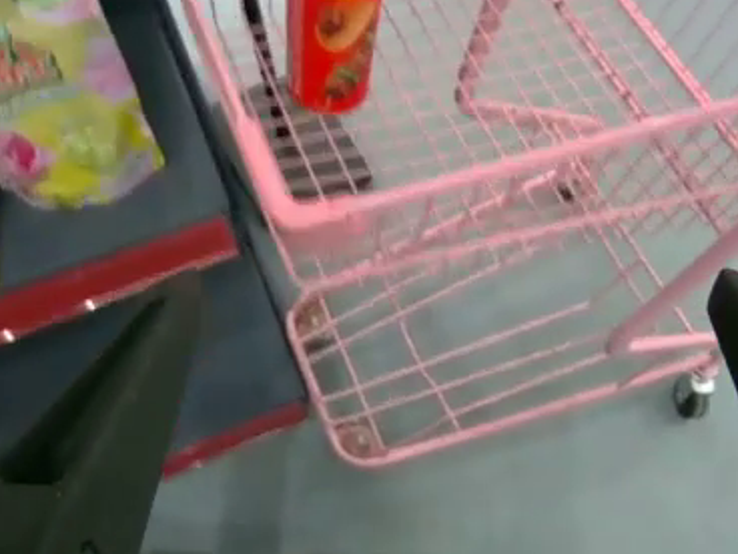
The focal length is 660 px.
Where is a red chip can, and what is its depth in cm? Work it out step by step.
Pixel: (335, 25)
Edge pixels: (289, 34), (376, 34)
Size in the image = 376 − 289 = 87 px
True size ≈ 6.1 cm
Distance = focal length × true size / size in the image = 660 × 6.1 / 87 = 46.3 cm
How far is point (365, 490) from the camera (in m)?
1.01
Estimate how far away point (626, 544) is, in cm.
100.5
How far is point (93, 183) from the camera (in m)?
0.58
